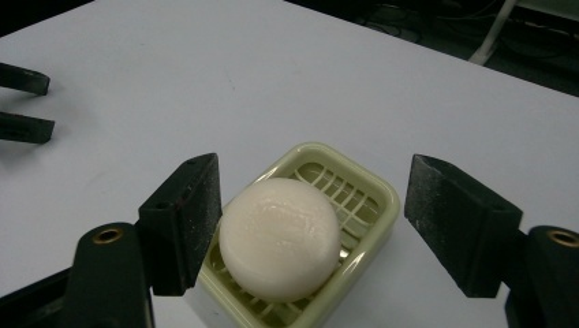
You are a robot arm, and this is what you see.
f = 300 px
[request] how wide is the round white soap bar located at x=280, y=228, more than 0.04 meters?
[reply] yes
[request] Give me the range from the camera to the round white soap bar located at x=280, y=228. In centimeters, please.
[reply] Looks like 15.4 centimeters.
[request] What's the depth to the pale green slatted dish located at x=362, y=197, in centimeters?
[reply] It's roughly 20.5 centimeters from the lens.
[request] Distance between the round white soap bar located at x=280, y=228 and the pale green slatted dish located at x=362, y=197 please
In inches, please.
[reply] 3.0 inches or so.
